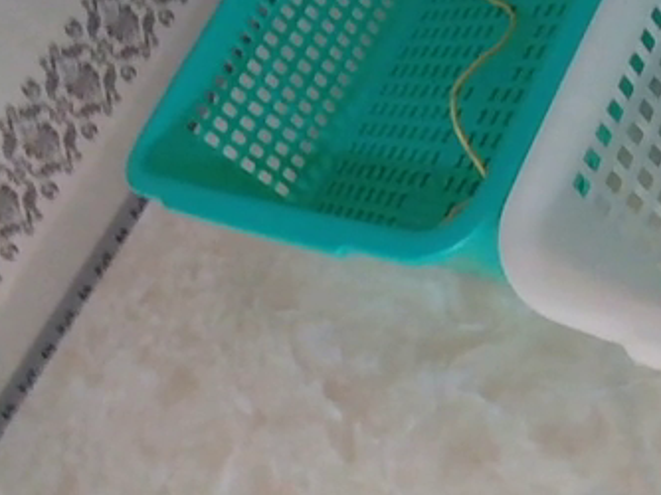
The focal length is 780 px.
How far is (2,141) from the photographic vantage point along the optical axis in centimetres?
63.7

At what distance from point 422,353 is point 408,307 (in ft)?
0.100

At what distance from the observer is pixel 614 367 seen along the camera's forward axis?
0.323m

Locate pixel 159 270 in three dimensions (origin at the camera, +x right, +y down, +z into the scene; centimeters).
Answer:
(-12.4, 1.7, 58.1)

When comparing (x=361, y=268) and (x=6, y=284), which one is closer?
(x=361, y=268)

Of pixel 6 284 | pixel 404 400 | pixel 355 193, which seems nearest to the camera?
pixel 404 400

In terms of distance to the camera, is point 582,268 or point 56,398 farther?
point 56,398

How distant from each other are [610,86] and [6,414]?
0.595 metres

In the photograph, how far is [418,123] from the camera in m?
0.472

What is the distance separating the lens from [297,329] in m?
0.457

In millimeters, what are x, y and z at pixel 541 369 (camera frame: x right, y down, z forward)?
(96, 55, 345)

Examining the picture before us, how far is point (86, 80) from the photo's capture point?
66.7 centimetres

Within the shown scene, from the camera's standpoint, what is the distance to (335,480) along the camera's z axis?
1.266 feet

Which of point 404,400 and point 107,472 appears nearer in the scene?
point 404,400

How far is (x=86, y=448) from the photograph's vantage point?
0.529 metres

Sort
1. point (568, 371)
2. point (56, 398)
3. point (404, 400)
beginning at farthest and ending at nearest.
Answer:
point (56, 398) → point (404, 400) → point (568, 371)

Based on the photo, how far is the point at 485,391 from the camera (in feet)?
1.171

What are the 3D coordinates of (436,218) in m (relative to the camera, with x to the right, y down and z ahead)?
(0.058, -0.015, 0.424)

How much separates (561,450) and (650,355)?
125 mm

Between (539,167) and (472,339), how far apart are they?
13.4cm

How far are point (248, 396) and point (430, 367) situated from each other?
12.4 cm

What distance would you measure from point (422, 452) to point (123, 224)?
43.7 cm

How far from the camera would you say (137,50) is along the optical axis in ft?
2.256
